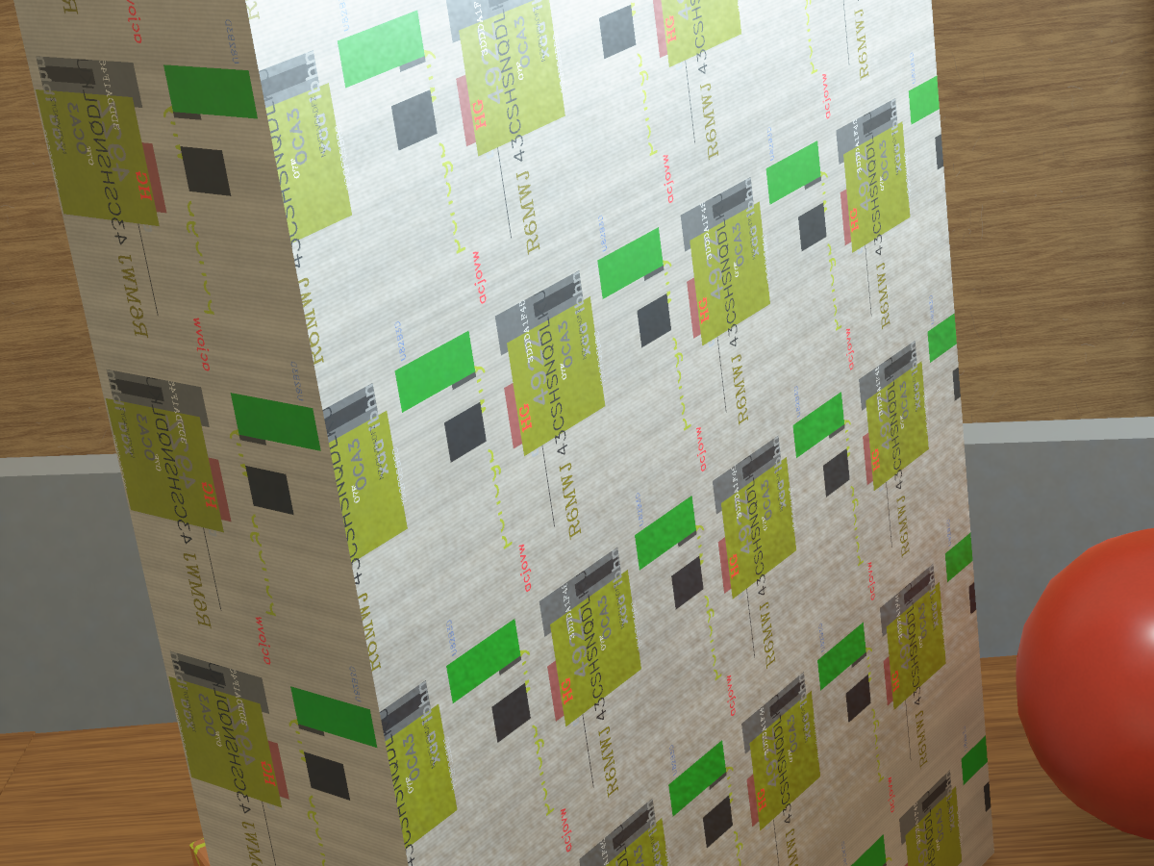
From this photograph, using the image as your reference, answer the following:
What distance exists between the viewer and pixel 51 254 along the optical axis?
2.941m

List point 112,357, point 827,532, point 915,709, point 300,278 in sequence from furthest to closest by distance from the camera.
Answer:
point 915,709
point 827,532
point 112,357
point 300,278

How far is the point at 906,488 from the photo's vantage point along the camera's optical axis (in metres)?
0.512

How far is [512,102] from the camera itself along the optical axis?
0.389 meters

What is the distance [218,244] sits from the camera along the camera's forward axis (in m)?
0.364

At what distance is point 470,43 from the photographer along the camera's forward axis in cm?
37.9

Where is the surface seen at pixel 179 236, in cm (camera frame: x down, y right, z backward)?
(-3.1, -6.3, -36.9)

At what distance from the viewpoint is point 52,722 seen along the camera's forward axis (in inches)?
40.89

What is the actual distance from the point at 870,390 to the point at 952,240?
241.0cm

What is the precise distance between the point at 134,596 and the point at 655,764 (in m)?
0.588

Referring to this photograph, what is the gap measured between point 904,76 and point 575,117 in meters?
0.111

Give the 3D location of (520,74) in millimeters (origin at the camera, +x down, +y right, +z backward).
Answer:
(-60, -9, -390)

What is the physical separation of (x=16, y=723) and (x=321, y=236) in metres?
0.735

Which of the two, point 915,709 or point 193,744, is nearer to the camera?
point 193,744

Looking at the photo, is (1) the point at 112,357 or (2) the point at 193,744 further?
(2) the point at 193,744

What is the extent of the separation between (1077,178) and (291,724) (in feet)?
8.307

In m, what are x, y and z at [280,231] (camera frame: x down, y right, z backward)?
(-0.031, -0.045, -0.354)

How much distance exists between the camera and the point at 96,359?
0.395 m

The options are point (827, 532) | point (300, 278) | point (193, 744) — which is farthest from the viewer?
point (827, 532)

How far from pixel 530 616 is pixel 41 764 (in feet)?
1.022

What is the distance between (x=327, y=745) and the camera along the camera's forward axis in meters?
0.397

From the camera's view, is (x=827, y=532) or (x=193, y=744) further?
(x=827, y=532)

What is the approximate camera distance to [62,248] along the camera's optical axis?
2937mm
